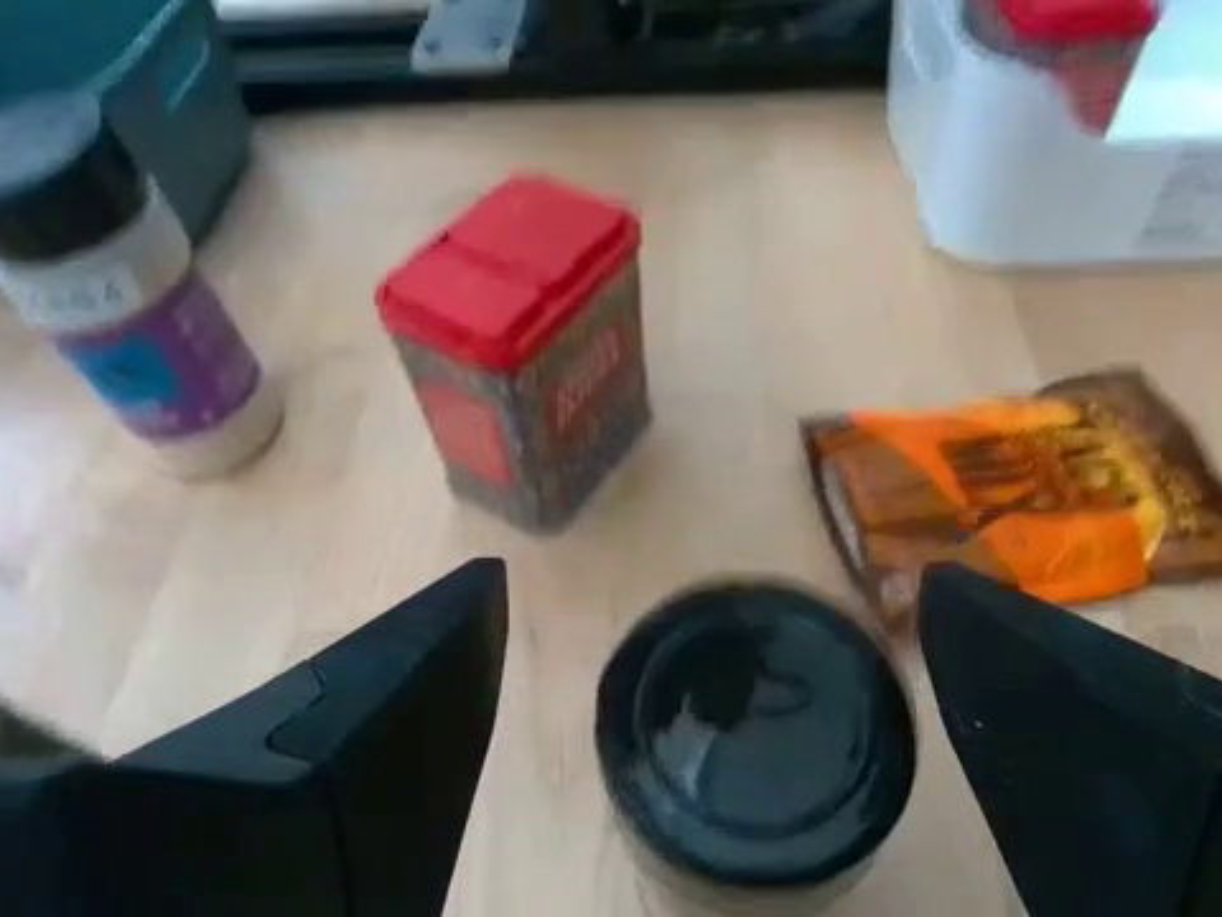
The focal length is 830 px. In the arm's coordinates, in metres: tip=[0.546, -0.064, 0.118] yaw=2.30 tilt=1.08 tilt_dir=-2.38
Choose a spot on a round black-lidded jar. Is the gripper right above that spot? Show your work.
Round black-lidded jar: at (757, 734)
Where the gripper would land: (712, 648)
Offset right in the image ≈ 0.005 m
Offset up in the image ≈ -0.012 m
Image right, in the arm's axes = (cos(yaw), sin(yaw)) = (cos(2.30), sin(2.30)) = (-0.666, 0.746)
Image up, in the arm's axes = (-sin(yaw), cos(yaw)) = (-0.746, -0.666)
Move = offset right · image right + offset up · image up = 0.005 · (-0.666, 0.746) + (-0.012) · (-0.746, -0.666) = (0.006, 0.012) m
Goal = tip + move = (0.546, -0.064) + (0.006, 0.012) = (0.552, -0.052) m
Length of the move = √(0.006² + 0.012²) = 0.013 m
Lined up (within 0.02 m)? 0.013 < 0.02, so yes
